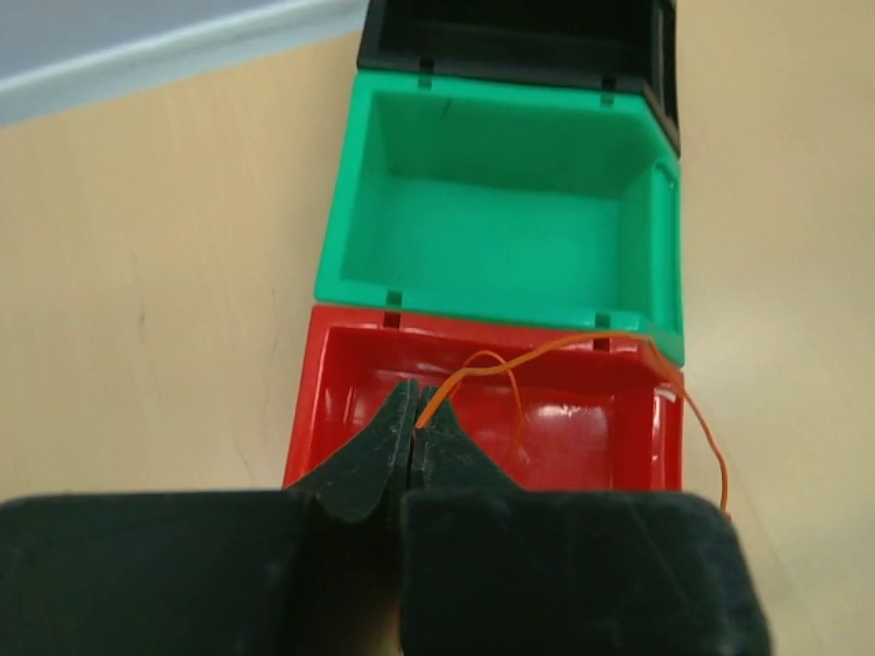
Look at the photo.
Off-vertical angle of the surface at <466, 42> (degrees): 87
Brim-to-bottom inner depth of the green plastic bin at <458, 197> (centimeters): 7.6
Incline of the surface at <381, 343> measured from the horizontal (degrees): 88
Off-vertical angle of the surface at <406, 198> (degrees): 87
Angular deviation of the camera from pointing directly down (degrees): 16
